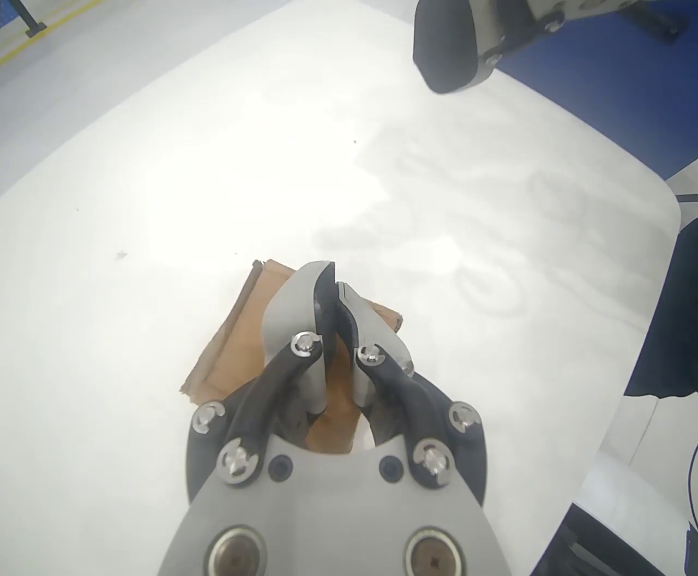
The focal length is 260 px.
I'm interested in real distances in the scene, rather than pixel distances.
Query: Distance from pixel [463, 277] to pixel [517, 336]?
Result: approximately 6.6 cm
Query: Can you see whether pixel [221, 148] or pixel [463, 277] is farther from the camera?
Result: pixel [221, 148]
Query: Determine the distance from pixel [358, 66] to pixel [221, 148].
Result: approximately 20.3 cm
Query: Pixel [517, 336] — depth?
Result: approximately 21.6 cm
